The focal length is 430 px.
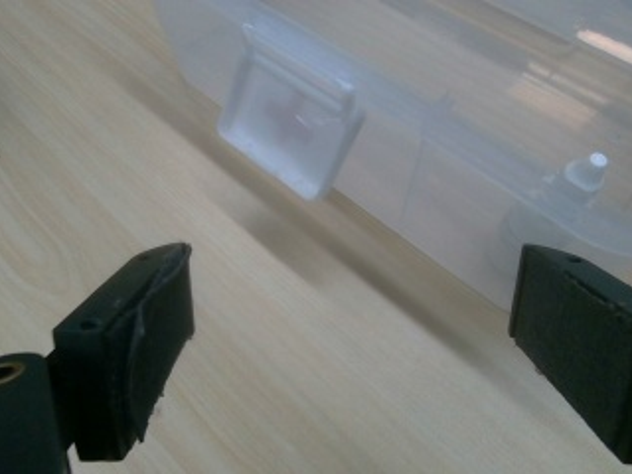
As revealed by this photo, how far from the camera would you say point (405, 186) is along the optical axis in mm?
208

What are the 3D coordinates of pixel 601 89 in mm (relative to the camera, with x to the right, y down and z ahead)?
(196, -101, 295)

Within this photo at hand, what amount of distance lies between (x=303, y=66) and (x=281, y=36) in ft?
0.064

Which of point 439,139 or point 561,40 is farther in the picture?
point 561,40

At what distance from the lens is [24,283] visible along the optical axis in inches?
9.48

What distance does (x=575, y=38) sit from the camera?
1.045 ft

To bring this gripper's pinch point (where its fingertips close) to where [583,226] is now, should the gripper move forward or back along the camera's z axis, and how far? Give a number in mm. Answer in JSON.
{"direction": "forward", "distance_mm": 34}

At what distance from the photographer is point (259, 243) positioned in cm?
24.8

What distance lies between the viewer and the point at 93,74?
313mm

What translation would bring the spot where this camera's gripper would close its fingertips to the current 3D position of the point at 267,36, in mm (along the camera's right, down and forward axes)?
(-28, -93, 71)

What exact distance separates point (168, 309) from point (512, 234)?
0.481 ft

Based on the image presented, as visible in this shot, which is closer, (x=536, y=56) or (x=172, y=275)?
(x=172, y=275)

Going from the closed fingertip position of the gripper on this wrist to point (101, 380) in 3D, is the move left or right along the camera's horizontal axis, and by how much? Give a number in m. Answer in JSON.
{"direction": "left", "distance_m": 0.040}

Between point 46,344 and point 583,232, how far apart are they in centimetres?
25.4

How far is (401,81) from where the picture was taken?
0.302 metres

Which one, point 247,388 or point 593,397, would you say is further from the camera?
point 247,388

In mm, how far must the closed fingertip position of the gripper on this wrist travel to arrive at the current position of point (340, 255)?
131

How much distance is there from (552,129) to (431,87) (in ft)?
0.273

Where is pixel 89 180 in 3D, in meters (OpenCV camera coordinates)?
(-0.144, -0.036, 0.271)

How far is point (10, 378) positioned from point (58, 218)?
23.1 cm

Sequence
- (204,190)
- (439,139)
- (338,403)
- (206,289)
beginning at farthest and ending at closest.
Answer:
(204,190), (206,289), (338,403), (439,139)

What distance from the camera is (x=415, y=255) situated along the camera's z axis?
24.2cm

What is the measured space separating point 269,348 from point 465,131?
0.139 meters

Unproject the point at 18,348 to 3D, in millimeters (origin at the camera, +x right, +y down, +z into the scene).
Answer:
(-158, 59, 224)

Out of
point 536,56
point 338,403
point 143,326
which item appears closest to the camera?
point 143,326

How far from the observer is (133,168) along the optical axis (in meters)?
0.274

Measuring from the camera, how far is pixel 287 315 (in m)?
0.229
